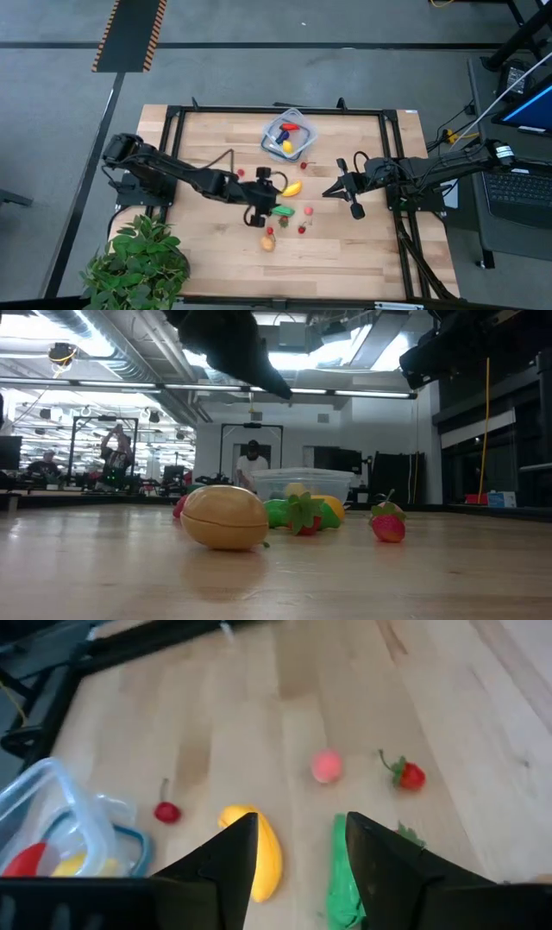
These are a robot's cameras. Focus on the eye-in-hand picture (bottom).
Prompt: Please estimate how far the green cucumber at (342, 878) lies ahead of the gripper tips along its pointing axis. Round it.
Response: Something like 8 cm.

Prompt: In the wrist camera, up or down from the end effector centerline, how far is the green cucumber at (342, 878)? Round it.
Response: Approximately 9 cm down.

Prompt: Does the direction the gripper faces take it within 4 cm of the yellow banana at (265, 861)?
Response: no

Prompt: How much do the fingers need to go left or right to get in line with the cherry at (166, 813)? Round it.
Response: It's 13 cm to the left.

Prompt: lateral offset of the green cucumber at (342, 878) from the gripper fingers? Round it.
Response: Best guess: 4 cm to the right.

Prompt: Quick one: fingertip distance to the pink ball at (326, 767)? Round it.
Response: 16 cm away.

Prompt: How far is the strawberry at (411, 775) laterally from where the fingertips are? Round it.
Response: My estimate is 10 cm to the right.

